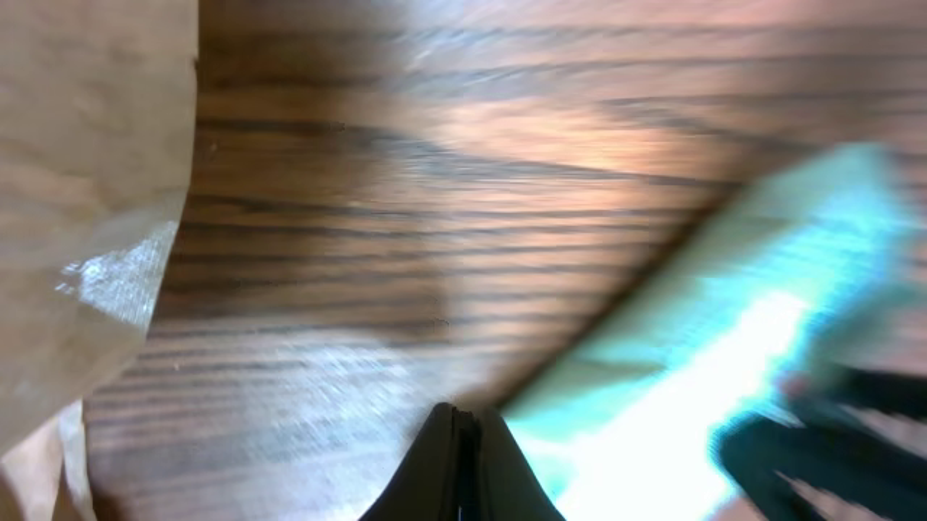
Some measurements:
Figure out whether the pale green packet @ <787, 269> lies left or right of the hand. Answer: right
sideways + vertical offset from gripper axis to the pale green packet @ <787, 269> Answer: 2.9 inches to the right / 0.9 inches up
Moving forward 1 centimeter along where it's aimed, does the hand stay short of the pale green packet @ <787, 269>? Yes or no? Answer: yes
